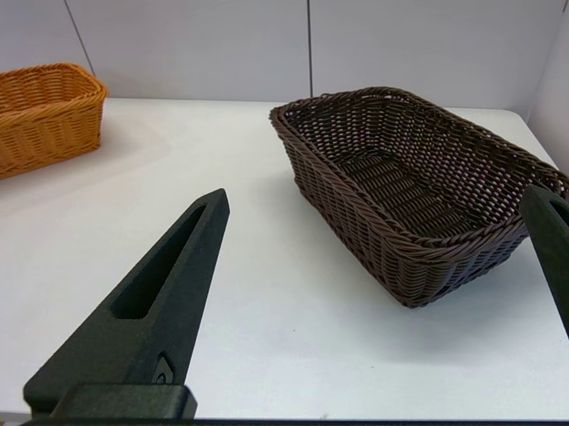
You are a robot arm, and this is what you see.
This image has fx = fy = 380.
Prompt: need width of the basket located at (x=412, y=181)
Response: Width-wise, the basket located at (x=412, y=181) comes in at 7.5 inches.

